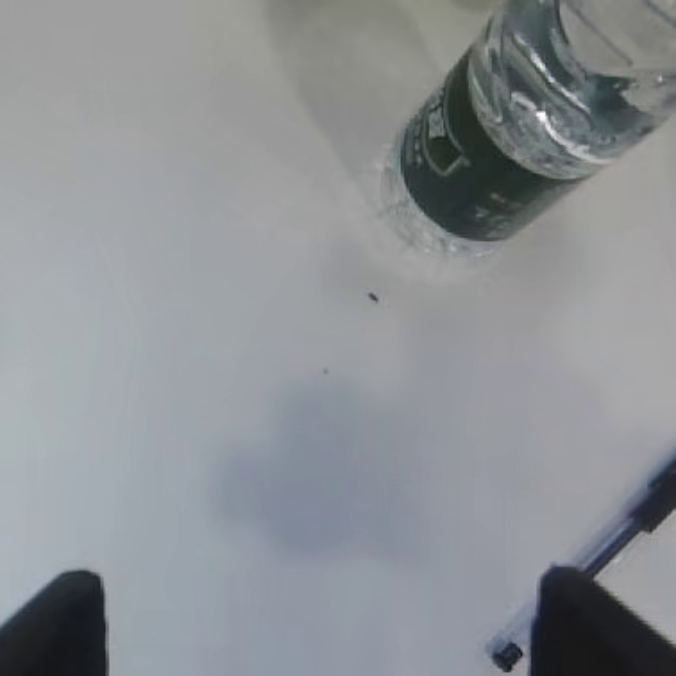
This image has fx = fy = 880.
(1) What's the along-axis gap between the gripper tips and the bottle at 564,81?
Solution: 6.3 inches in the pointing direction.
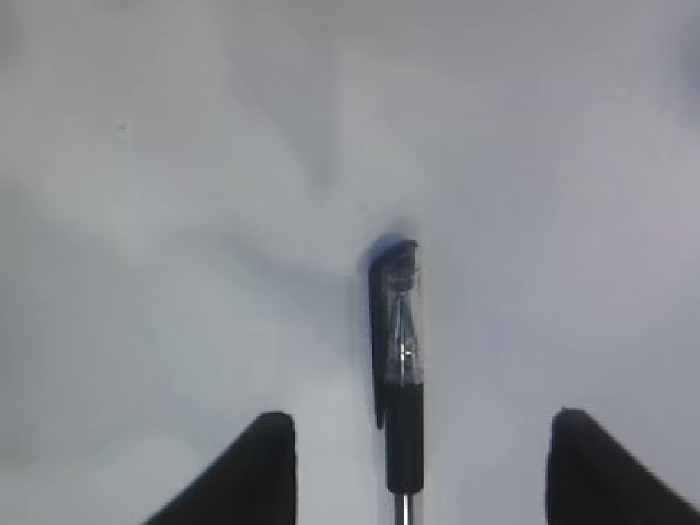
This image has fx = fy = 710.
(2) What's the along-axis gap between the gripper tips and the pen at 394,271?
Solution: 2.4 inches in the pointing direction.
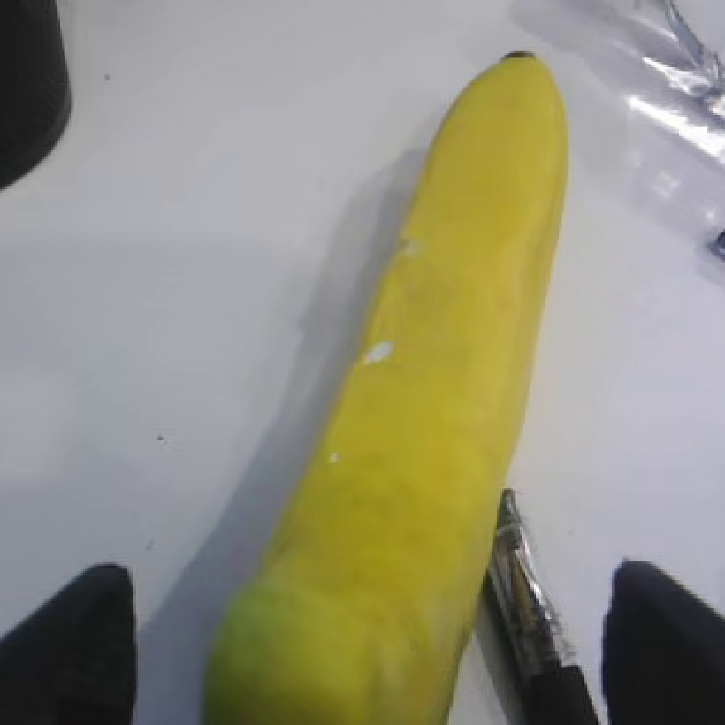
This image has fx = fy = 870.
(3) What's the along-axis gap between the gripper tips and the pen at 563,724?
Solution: 1.2 inches in the pointing direction.
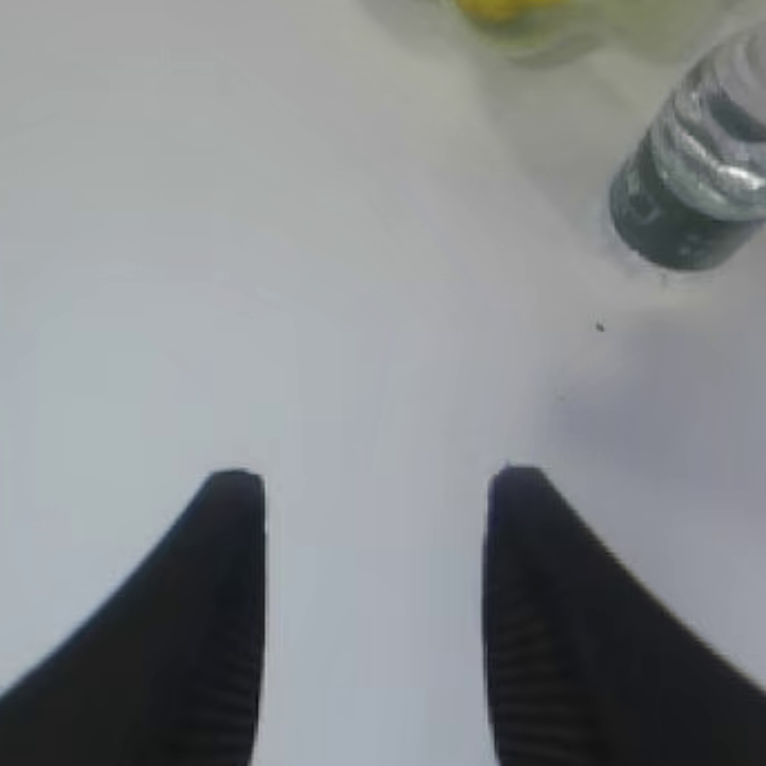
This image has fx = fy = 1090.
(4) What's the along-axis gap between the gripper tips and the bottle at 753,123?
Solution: 10.1 inches in the pointing direction.
